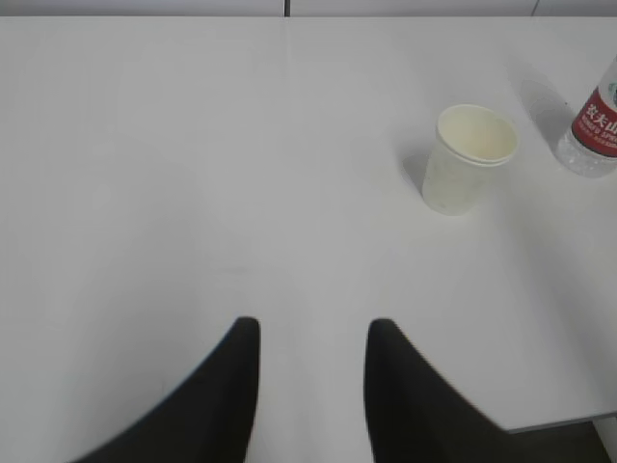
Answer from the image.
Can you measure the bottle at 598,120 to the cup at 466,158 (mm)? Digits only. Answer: 179
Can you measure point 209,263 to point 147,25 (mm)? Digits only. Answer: 392
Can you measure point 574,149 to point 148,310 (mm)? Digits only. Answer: 443
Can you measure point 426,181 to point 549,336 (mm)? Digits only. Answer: 165
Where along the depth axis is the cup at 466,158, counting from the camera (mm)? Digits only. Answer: 384
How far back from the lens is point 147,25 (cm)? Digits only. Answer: 63.0
